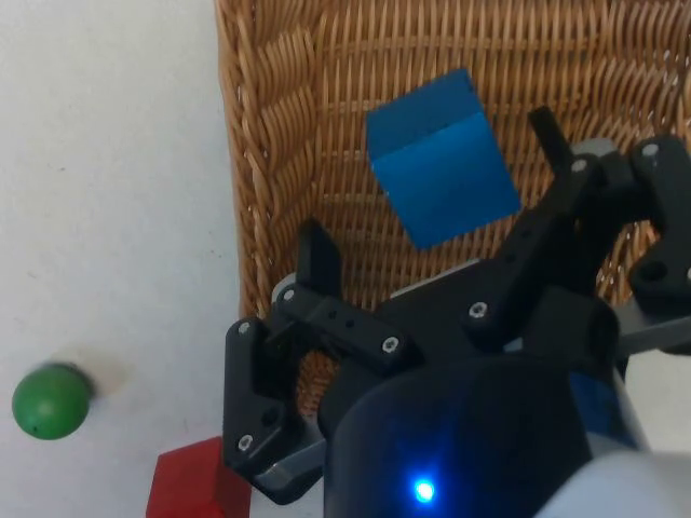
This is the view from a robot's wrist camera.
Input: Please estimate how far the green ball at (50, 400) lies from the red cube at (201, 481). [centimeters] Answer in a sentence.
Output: The estimated distance from the red cube at (201, 481) to the green ball at (50, 400) is 10.9cm.
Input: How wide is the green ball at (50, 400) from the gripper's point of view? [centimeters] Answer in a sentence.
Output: The true width of the green ball at (50, 400) is 4.3cm.
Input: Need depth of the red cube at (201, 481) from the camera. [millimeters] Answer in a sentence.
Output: The red cube at (201, 481) lies at roughly 429mm from the camera.
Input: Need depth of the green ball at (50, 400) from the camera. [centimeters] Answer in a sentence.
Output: The distance between the lens and the green ball at (50, 400) is 38.3cm.
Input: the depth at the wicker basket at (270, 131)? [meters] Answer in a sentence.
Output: The camera is separated from the wicker basket at (270, 131) by 0.270m.
